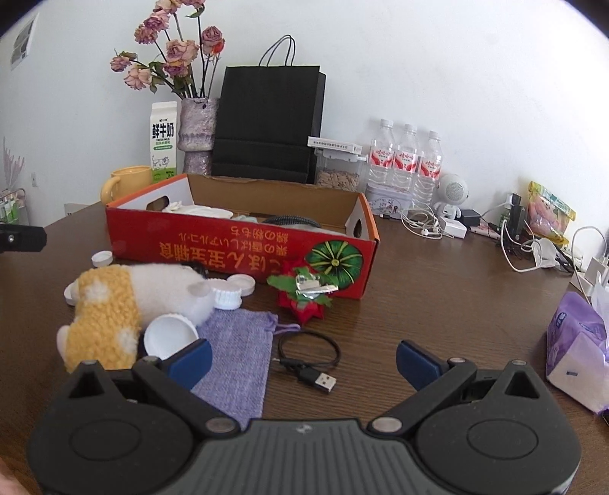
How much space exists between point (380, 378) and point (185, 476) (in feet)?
0.64

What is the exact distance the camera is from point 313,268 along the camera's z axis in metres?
0.27

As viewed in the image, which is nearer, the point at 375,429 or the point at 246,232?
the point at 375,429

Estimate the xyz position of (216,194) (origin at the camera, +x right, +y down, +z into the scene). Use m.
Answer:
(-0.165, -0.149, 0.489)

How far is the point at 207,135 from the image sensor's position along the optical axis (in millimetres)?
635

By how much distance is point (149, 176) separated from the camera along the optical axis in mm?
500

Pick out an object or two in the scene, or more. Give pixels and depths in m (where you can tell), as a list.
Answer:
- yellow-and-white plush toy [126, 305]: 0.170 m
- purple knit pouch [236, 354]: 0.205 m
- red cardboard box [236, 248]: 0.285 m
- red-green ornament [305, 293]: 0.252 m
- black USB cable [308, 354]
- purple tissue pack [579, 347]

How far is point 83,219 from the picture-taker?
42.6cm

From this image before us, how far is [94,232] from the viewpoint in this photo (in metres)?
0.38

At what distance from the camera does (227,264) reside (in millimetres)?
298

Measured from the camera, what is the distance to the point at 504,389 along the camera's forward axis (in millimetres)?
63

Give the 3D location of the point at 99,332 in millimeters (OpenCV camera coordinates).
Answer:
(-132, 37, 144)

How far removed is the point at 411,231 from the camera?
540 mm

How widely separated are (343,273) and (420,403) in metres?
0.23

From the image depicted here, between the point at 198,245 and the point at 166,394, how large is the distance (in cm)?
24.5

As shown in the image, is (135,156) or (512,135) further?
(135,156)

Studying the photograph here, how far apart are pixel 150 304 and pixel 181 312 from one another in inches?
0.93

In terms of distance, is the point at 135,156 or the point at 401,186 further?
the point at 135,156
